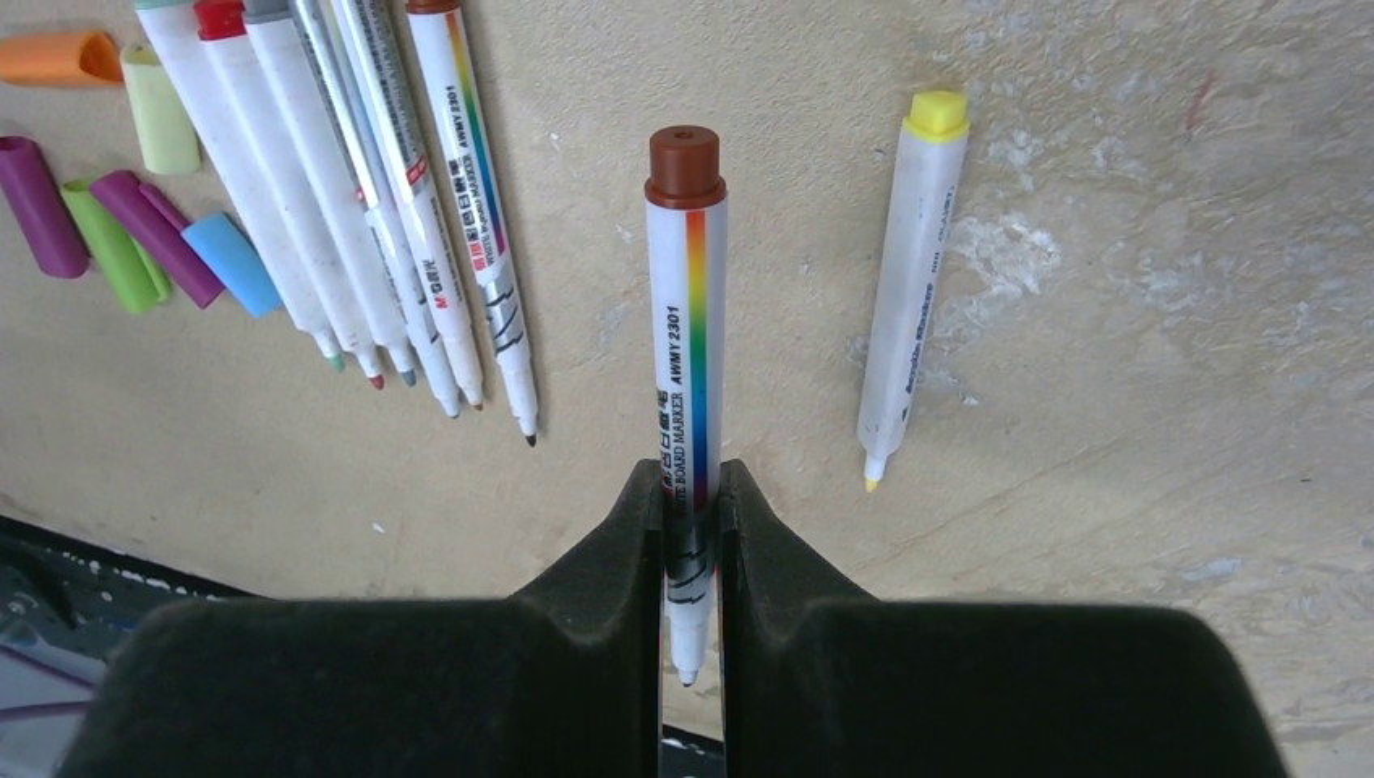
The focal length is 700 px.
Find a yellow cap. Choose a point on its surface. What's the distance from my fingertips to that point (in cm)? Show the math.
Where the fingertips would meet: pixel (692, 473), depth ≈ 15.0 cm
Yellow cap: pixel (937, 120), depth ≈ 13.2 cm
Ahead = object depth − fingertip depth = 13.2 − 15.0 = -1.8 cm
Right of the fingertips ≈ 4.7 cm
Down from the fingertips ≈ -6.9 cm
Distance = √(ahead² + right² + down²) = √((-1.8)² + 4.7² + (-6.9)²) = 8.5 cm
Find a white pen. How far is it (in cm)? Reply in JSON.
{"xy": [402, 136], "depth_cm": 16.3}
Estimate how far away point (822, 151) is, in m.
0.15
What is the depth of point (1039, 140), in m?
0.14
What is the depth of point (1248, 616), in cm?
21.1
